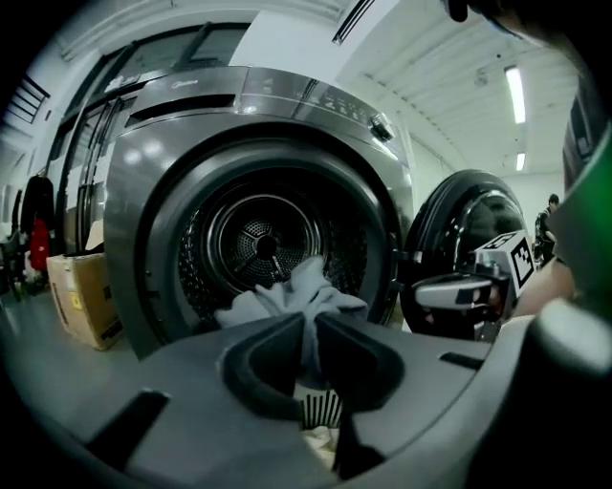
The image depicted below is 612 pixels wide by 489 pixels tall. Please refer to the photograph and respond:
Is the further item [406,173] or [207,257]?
[207,257]

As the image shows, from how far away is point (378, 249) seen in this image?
28.2 cm

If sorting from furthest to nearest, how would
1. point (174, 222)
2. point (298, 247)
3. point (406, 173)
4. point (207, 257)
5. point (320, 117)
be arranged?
point (298, 247)
point (207, 257)
point (406, 173)
point (320, 117)
point (174, 222)

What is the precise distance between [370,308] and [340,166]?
0.964 ft

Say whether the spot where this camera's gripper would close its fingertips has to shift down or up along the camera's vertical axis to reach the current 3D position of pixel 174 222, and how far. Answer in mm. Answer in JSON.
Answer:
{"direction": "up", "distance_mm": 81}

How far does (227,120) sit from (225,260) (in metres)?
0.560

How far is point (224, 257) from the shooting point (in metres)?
0.577

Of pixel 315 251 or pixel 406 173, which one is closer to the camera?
pixel 406 173

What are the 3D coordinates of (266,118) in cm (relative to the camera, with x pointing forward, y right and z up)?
(15.2, -5.2, 16.6)

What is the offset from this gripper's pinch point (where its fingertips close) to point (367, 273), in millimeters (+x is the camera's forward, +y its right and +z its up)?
(223, 144, -21)

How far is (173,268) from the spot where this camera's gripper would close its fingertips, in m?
0.193

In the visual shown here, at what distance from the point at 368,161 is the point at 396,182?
90mm

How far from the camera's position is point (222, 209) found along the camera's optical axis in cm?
53.5

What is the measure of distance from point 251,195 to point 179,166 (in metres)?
0.461

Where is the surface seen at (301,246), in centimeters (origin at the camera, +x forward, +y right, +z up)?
(69.6, -1.9, -1.7)

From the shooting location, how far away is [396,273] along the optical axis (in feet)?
0.911

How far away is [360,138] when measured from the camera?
0.211 meters

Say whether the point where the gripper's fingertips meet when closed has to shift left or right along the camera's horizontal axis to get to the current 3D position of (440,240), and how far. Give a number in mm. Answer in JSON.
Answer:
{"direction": "right", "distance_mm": 250}

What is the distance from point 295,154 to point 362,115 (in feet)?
0.585

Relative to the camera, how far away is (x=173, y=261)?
153 millimetres

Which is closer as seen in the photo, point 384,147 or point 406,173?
point 384,147

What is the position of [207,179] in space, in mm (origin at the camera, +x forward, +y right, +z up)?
(155, -125, 83)

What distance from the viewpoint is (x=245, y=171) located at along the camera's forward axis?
0.564ft

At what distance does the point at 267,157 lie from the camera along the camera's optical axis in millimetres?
179

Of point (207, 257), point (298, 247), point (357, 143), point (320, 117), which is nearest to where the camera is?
point (320, 117)

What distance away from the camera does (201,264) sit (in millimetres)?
501

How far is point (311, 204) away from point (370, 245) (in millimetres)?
410
